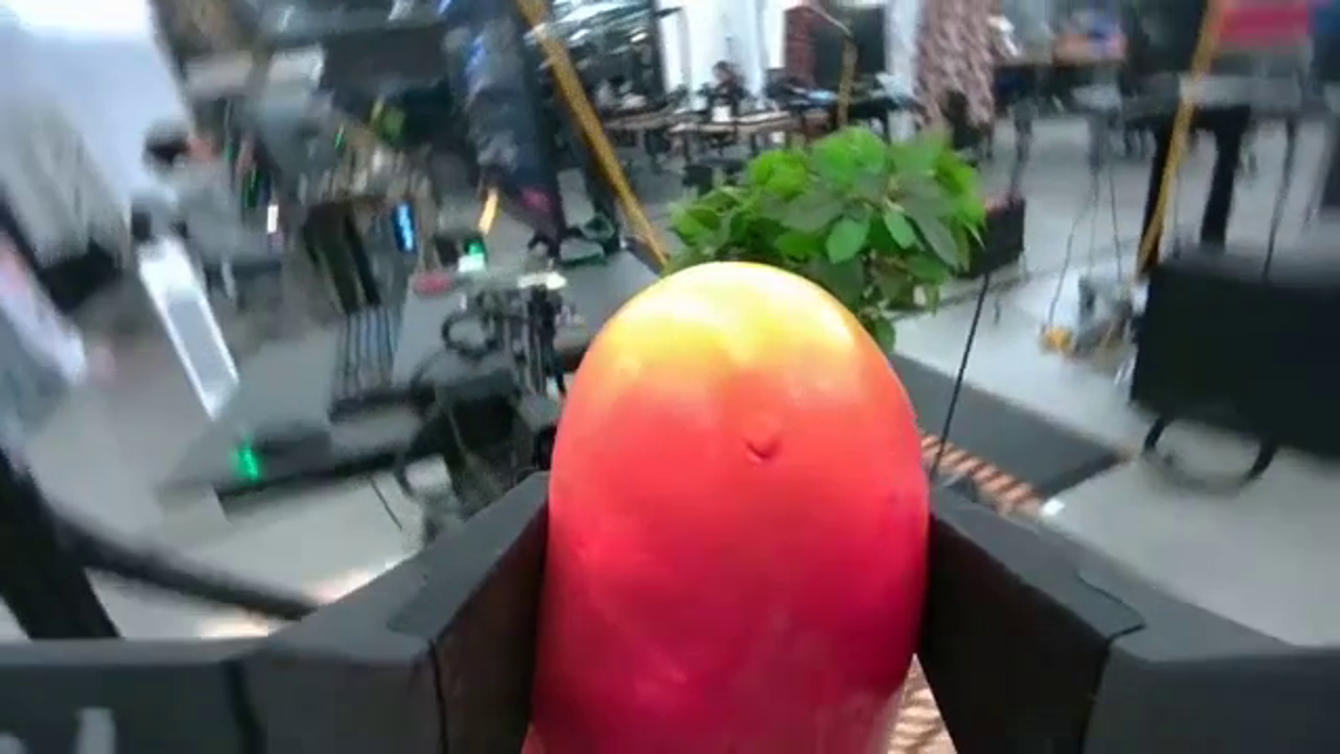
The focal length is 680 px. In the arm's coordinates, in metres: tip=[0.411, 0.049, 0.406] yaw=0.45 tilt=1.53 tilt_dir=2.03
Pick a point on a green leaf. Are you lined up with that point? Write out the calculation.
Green leaf: at (849, 233)
Where the gripper would land, going straight down: (731, 498)
Offset right in the picture ≈ 0.108 m
Offset up in the picture ≈ 0.372 m
Picture right, in the arm's axes = (cos(yaw), sin(yaw)) = (cos(0.45), sin(0.45)) = (0.900, 0.435)
Picture up, in the arm's axes = (-sin(yaw), cos(yaw)) = (-0.435, 0.900)
Move = offset right × picture right + offset up × picture up = 0.108 × (0.900, 0.435) + 0.372 × (-0.435, 0.900) = (-0.065, 0.382) m
Target = tip + move = (0.411, 0.049) + (-0.065, 0.382) = (0.346, 0.431) m
Distance to move = √((-0.065)² + 0.382²) = 0.387 m
Lined up (within 0.02 m)? 0.387 ≥ 0.02, so no
